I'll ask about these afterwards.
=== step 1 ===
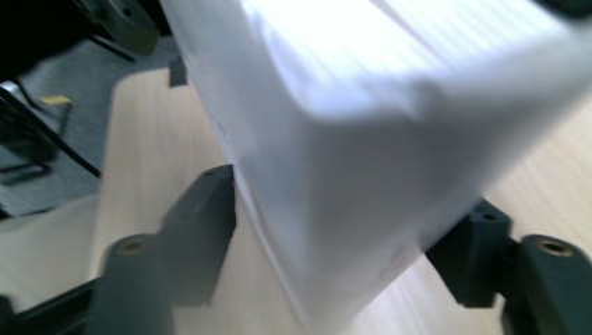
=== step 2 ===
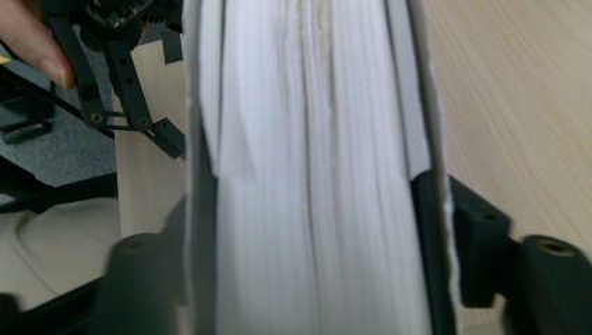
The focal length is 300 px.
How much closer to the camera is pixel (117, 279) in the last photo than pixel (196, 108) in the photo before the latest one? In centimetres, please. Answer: 25.7 cm
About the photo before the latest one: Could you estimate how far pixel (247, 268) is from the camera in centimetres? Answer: About 22.4 cm
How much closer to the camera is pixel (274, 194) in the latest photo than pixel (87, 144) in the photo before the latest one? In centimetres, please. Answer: 110.8 cm
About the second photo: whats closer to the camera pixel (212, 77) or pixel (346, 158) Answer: Pixel (346, 158)
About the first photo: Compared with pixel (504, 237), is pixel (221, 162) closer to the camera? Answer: No
